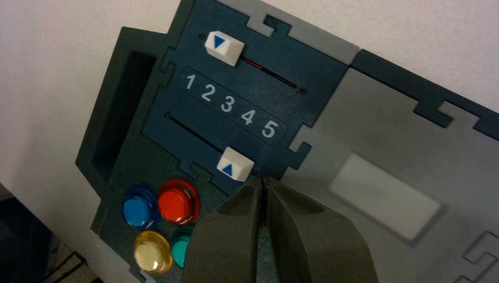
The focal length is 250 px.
Measure the width of the bottom slider from the image. Roughly is fine. -> Around 0.02 m
Need depth of the bottom slider from the camera. Roughly is fine. -> Around 0.14 m
